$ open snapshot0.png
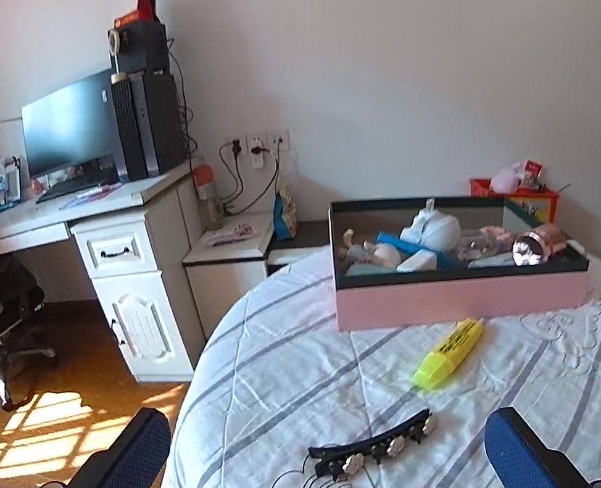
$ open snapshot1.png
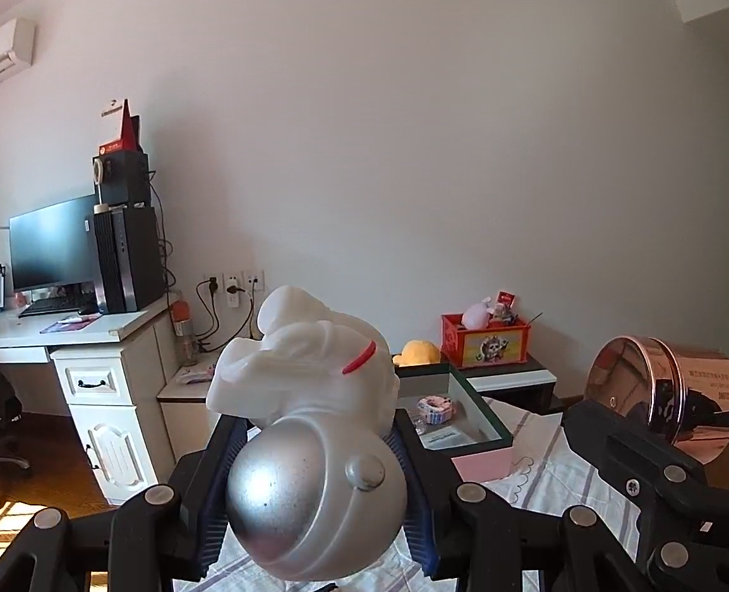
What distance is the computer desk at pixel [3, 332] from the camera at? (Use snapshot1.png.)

99.6 centimeters

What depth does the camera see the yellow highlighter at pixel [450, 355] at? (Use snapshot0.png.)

28.9 centimeters

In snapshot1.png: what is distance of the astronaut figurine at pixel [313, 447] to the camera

7.5 centimeters

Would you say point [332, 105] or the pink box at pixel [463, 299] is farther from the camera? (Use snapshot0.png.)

Point [332, 105]

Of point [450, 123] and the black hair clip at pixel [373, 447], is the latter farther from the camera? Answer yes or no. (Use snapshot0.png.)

No

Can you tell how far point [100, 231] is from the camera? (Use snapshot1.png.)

109.3 centimeters

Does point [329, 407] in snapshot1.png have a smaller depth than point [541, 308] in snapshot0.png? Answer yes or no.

Yes

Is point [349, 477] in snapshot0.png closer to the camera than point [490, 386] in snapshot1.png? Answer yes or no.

Yes

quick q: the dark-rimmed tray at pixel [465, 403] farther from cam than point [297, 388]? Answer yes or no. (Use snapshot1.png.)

Yes

